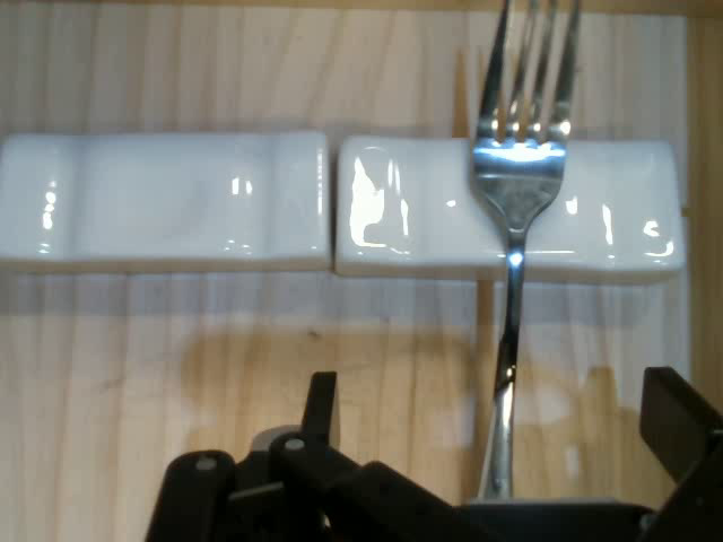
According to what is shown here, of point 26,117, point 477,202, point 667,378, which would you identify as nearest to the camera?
point 667,378

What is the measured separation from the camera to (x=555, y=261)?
0.210 m

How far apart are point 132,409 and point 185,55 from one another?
4.76 inches

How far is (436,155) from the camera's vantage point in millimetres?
214

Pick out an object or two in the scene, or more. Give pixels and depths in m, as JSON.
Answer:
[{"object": "shiny metal fork", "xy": [513, 215], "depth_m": 0.206}]

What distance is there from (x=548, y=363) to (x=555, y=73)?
0.091 metres

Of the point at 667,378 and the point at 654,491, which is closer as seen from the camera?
the point at 667,378

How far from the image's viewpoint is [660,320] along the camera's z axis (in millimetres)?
225

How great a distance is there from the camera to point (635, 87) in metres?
0.234

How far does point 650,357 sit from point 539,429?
4.3 cm

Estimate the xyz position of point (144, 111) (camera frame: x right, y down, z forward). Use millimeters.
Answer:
(-74, -54, 235)

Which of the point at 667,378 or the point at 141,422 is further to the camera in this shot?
the point at 141,422

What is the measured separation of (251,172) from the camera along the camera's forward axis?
21.4 centimetres

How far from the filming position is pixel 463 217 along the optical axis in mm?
211

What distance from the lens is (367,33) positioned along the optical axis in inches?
9.31

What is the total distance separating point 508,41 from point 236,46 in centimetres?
9.3

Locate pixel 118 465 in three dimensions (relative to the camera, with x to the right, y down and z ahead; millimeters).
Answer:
(-79, 64, 224)

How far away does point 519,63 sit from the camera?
0.670 ft
